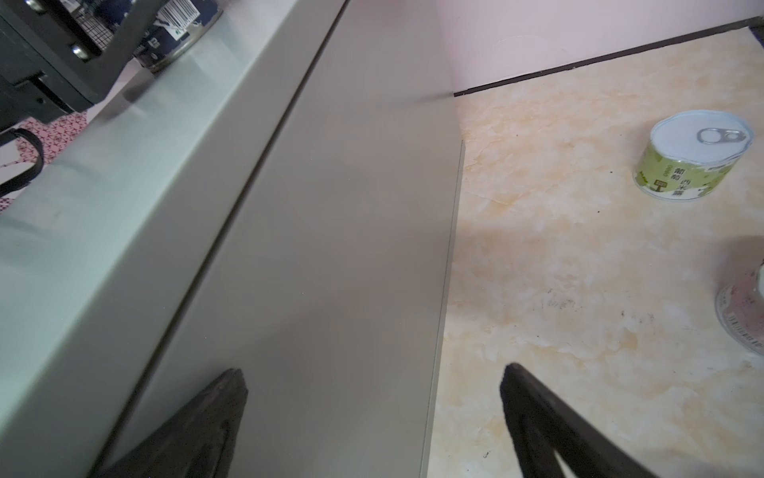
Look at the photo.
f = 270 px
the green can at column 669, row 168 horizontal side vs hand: right
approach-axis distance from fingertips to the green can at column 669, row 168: 9in
